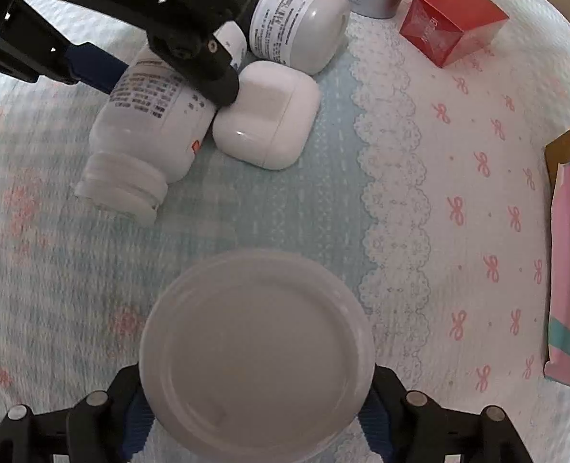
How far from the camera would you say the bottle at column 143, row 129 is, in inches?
4.4 in
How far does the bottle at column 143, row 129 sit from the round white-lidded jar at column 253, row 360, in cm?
10.3 cm
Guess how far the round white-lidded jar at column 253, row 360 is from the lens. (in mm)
81 mm
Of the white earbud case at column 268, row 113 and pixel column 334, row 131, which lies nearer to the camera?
the white earbud case at column 268, row 113
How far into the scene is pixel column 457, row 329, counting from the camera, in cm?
14.1 cm
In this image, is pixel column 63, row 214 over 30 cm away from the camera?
no
